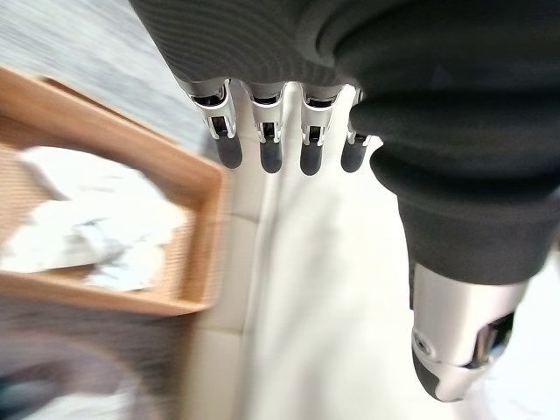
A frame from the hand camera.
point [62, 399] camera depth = 43.5cm
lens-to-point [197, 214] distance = 54.3cm
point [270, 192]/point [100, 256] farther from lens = point [270, 192]
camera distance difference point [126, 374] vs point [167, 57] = 41.5cm
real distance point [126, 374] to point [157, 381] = 5.6cm
